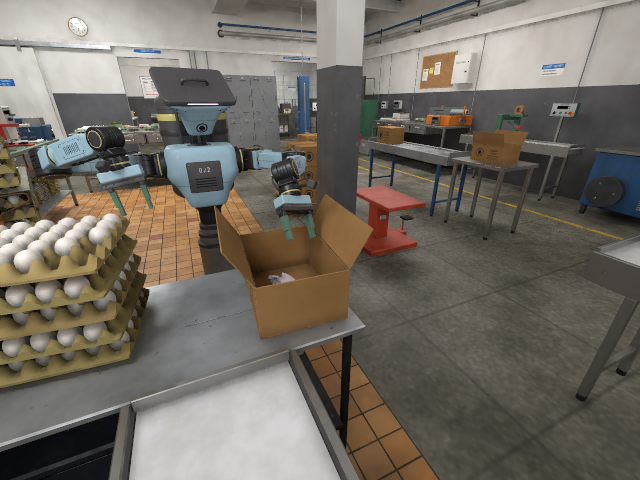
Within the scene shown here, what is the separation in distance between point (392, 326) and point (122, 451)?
155.0 centimetres

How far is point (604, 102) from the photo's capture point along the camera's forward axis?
373.3 centimetres

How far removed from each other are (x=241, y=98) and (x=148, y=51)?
1980 mm

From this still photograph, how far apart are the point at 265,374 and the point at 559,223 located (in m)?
3.94

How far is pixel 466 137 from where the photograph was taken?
5012 millimetres

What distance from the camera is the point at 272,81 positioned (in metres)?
6.93

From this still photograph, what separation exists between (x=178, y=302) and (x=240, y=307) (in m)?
0.20

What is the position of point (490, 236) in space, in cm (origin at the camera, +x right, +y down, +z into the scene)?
(175.3, -3.6, 307.3)

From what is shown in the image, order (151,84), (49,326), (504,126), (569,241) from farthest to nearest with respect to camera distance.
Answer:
(151,84)
(504,126)
(569,241)
(49,326)

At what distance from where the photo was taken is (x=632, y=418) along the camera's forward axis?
4.301 ft

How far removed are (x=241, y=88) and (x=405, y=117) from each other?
373.4 centimetres

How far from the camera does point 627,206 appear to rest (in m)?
3.26

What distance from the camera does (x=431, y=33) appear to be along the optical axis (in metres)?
5.93

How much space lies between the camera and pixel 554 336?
1.77 metres

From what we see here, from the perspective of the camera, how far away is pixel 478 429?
127.0 centimetres

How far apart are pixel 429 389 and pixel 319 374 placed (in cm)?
54.0

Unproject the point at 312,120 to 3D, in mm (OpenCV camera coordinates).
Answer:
(-297, -4735, 11841)

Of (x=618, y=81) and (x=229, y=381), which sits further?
(x=618, y=81)

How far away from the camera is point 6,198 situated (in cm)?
134.5

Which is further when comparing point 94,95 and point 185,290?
point 94,95

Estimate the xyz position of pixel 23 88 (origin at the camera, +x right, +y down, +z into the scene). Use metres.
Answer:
(-5.523, -2.822, 5.566)

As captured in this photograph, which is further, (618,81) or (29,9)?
(29,9)

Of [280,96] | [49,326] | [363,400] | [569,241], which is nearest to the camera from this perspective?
[49,326]
